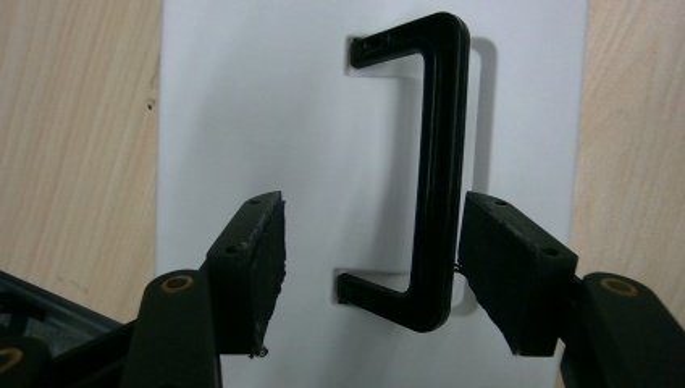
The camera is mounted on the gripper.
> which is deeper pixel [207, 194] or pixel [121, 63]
pixel [121, 63]
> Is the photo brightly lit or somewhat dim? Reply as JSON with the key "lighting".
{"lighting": "somewhat dim"}
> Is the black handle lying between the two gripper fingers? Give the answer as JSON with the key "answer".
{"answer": "yes"}
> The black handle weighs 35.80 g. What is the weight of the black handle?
The black handle weighs 35.80 g.
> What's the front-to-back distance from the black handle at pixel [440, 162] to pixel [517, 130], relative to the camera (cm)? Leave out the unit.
2.5
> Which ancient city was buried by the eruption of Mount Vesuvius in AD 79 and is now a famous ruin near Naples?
Pompeii
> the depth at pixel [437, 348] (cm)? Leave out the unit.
14.5
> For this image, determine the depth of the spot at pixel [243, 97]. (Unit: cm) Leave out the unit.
14.7
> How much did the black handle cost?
I can't tell the handle's price from the photo.
